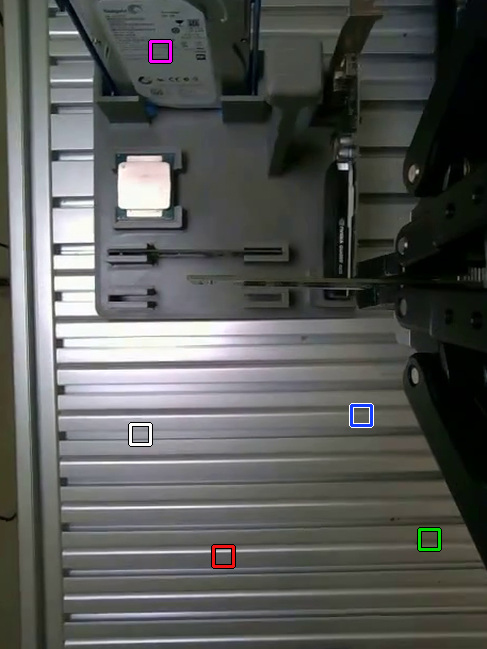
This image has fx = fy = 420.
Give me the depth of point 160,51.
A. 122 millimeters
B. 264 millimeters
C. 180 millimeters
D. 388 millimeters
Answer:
B
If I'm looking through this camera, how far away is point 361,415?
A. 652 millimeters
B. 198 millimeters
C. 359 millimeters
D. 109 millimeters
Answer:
C
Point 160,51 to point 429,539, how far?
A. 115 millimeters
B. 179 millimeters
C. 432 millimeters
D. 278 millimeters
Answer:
C
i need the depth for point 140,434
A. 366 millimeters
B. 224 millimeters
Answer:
A
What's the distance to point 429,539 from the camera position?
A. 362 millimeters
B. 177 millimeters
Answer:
A
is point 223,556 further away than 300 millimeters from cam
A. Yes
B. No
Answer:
A
